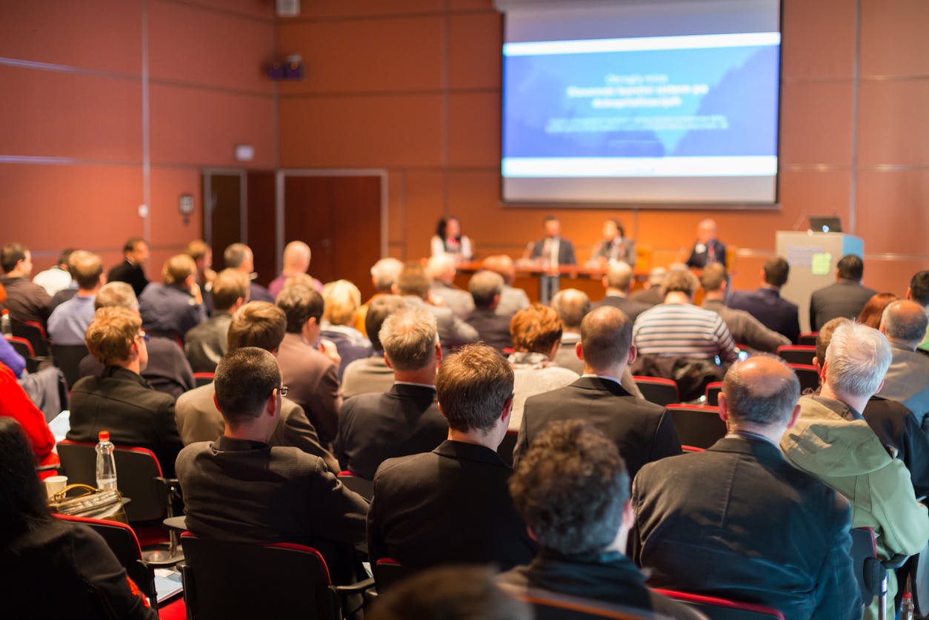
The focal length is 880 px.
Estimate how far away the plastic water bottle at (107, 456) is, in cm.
333.8
